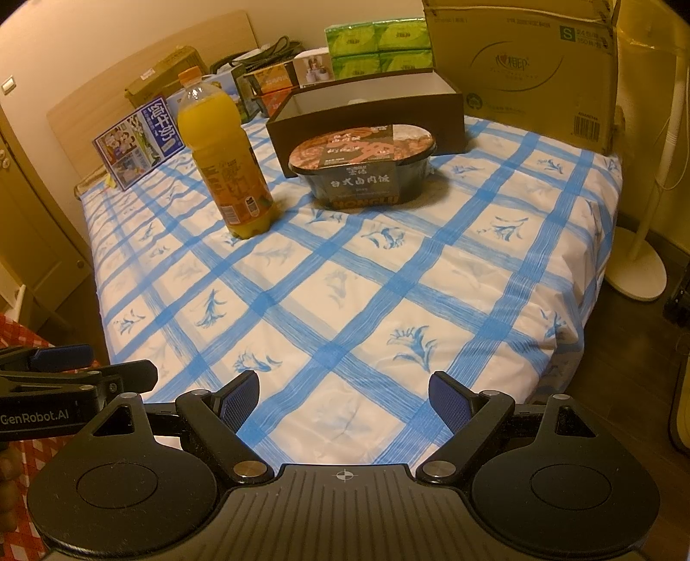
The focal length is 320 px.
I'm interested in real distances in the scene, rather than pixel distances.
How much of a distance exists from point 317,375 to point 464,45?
2.237 ft

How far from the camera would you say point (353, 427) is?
10.31 inches

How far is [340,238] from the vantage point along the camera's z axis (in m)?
0.429

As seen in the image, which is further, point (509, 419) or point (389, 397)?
point (389, 397)

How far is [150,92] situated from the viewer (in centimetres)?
116.2

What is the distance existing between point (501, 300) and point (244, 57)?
1.755 meters

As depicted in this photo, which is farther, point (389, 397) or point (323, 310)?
point (323, 310)

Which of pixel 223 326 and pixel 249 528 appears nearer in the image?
pixel 249 528

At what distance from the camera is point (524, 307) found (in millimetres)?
294

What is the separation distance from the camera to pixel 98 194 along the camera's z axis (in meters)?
0.972

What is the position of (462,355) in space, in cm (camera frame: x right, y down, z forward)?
(10.9, 5.2, 27.9)

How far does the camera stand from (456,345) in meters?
0.289

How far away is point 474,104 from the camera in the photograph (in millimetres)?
585

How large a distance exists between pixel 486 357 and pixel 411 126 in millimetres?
358

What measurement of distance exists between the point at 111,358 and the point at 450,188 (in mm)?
569

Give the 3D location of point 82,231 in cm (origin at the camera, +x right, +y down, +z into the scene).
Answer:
(-153.0, -39.0, 140.7)

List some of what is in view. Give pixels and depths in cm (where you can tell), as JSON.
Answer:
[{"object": "white fan stand", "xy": [638, 268]}, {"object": "sealed dark instant-meal bowl", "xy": [367, 164], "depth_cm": 39.0}, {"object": "large cardboard box", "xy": [522, 64], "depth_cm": 42.7}, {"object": "orange juice bottle", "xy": [224, 159], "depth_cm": 39.2}, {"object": "blue-checked cloth", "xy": [367, 302], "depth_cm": 34.8}, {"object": "open dark box", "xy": [370, 108], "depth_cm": 46.4}]

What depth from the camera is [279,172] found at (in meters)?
0.605
